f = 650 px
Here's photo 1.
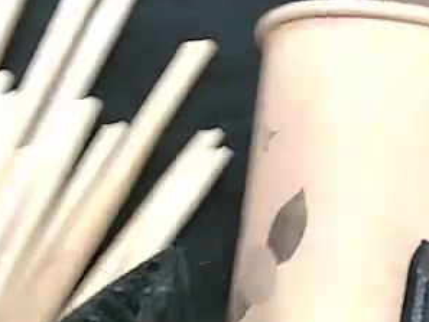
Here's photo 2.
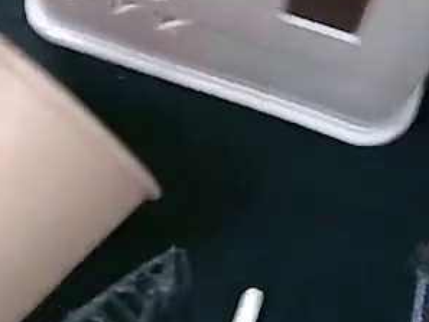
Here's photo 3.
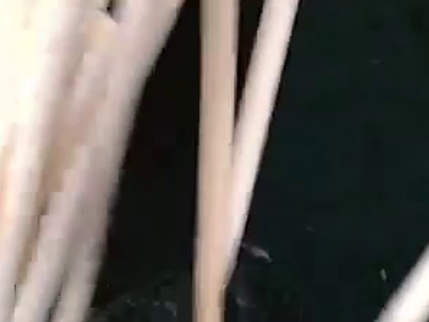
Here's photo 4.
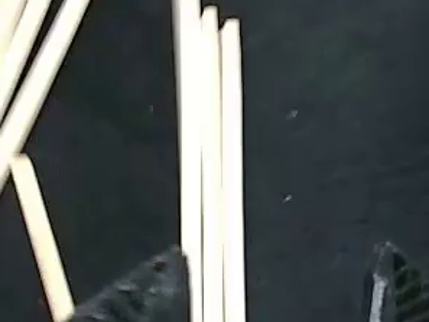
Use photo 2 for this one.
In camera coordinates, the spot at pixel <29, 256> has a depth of 162mm.
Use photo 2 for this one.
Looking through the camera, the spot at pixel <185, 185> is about 217mm away.
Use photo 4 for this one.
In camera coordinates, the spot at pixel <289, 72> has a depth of 186mm.
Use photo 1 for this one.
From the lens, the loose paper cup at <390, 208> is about 131mm away.
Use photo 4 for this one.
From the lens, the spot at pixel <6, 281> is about 182mm away.
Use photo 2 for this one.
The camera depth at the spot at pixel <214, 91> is 227mm.
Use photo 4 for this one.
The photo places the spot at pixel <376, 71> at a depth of 186mm.
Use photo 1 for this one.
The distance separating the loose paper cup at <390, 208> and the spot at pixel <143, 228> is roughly 74mm.
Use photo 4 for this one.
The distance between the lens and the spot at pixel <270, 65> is 187mm.
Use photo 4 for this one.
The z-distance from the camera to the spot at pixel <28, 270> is 182mm.
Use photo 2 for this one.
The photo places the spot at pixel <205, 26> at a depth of 198mm.
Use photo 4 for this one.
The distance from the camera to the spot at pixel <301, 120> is 185mm.
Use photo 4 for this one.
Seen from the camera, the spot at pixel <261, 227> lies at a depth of 181mm.
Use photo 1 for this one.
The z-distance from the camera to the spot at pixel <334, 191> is 135mm.
